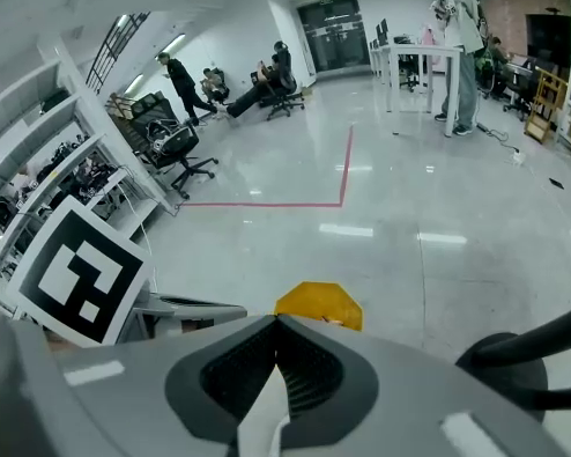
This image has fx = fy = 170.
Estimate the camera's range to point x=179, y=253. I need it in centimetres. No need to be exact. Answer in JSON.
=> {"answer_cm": 114}
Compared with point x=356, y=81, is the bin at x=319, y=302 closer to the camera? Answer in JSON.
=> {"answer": true}
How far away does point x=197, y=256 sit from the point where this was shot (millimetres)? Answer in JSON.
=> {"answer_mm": 1068}
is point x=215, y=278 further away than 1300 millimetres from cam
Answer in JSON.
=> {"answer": false}
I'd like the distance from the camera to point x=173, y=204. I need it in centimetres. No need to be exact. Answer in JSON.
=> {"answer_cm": 173}
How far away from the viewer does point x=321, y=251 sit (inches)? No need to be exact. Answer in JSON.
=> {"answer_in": 33}
